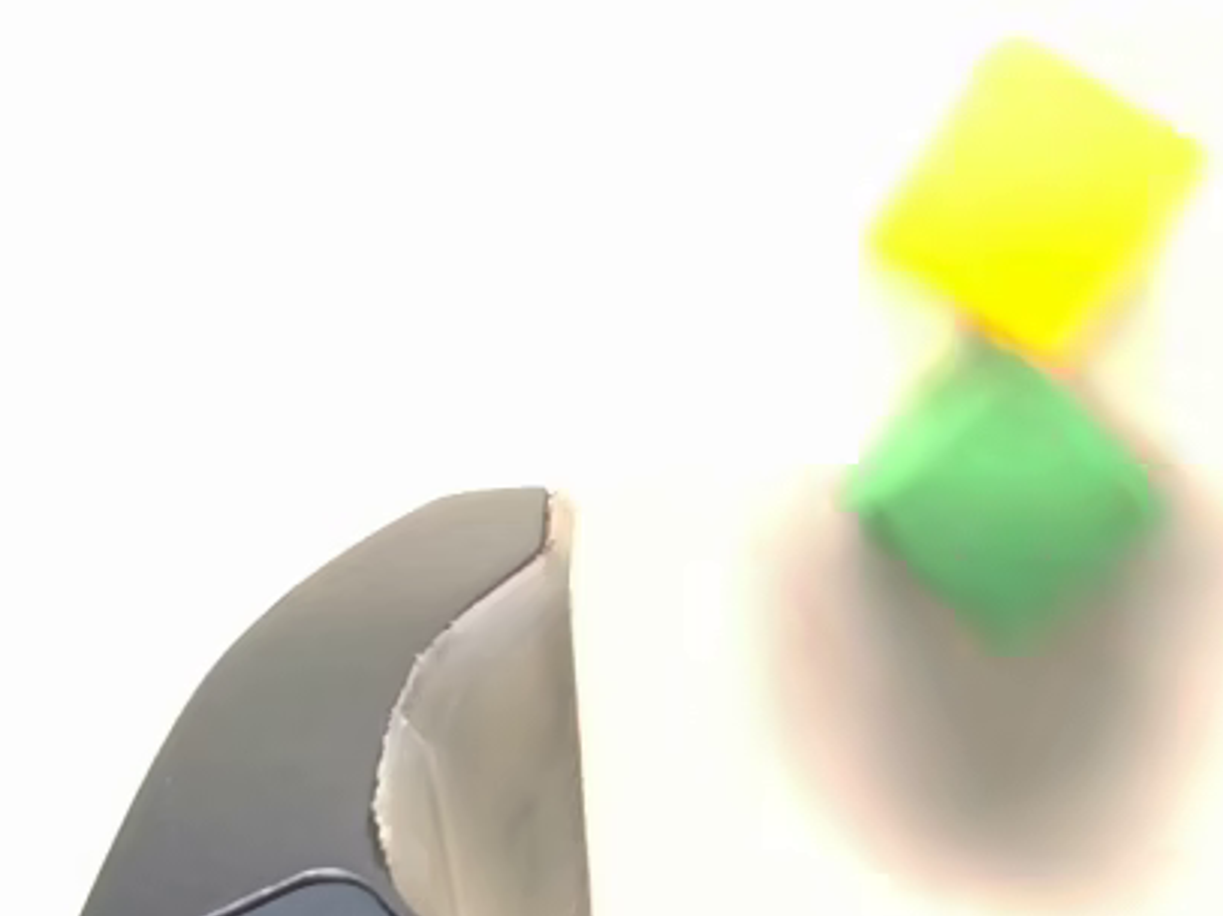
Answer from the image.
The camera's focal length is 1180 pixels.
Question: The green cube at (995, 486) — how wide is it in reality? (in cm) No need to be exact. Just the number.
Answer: 5

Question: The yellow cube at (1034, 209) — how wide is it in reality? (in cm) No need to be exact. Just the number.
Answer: 4

